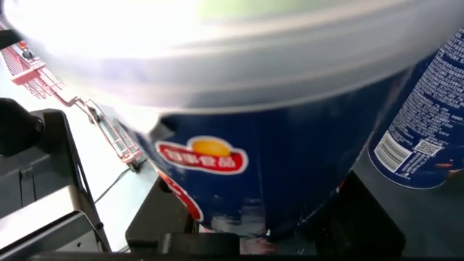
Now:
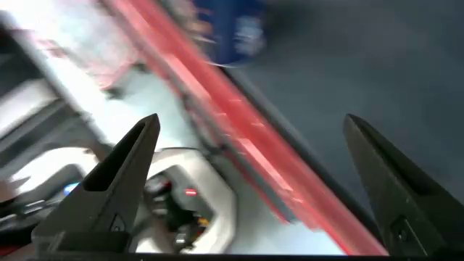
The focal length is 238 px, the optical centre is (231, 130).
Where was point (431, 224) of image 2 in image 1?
on the gripper
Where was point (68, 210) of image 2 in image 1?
on the gripper
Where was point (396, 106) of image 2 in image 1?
out of view
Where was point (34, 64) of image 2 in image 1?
[77, 167]
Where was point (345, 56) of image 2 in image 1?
out of view
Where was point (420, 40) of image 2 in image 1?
out of view
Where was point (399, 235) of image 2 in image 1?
on the gripper
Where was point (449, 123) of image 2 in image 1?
out of view
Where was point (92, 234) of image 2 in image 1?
on the gripper
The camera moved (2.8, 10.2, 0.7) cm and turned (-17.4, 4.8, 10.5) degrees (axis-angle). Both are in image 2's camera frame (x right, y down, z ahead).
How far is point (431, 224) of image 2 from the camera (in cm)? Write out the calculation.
Same point in image 1: it moves with the camera, so can't triangulate
Depth ≈ 6.5 cm
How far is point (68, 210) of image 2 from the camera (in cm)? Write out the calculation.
Same point in image 1: it moves with the camera, so can't triangulate
Depth ≈ 6.9 cm
